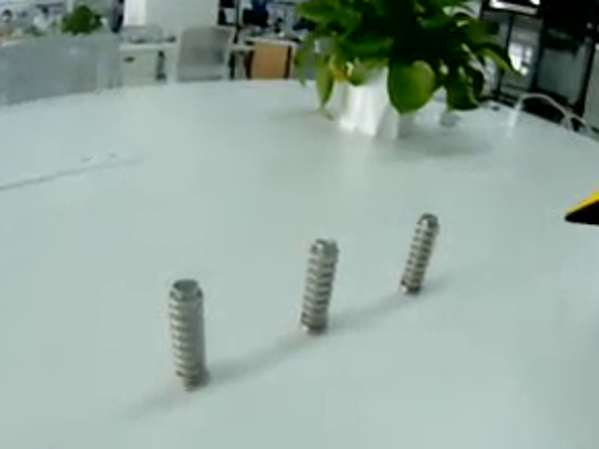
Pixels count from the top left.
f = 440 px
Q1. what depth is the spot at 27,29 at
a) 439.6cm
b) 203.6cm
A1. a

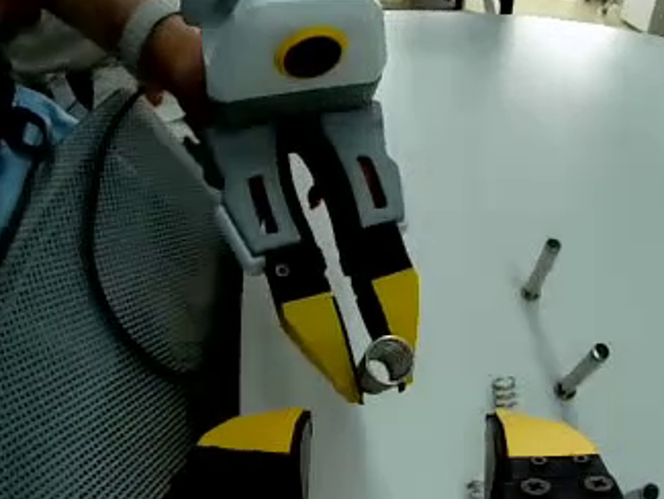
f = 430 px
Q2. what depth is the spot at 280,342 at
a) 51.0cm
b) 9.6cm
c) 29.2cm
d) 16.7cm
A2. c

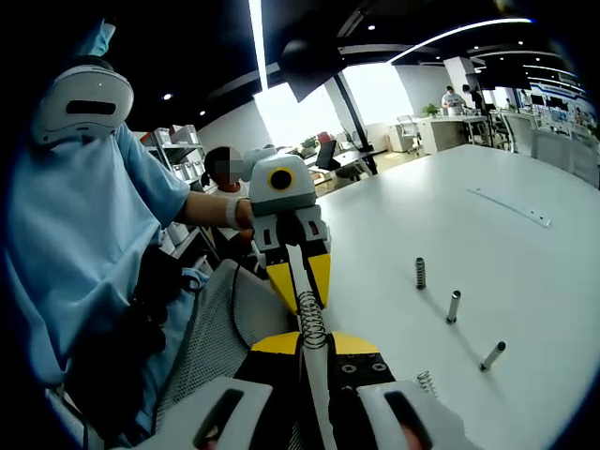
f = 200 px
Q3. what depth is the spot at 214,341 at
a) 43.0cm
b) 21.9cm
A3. b

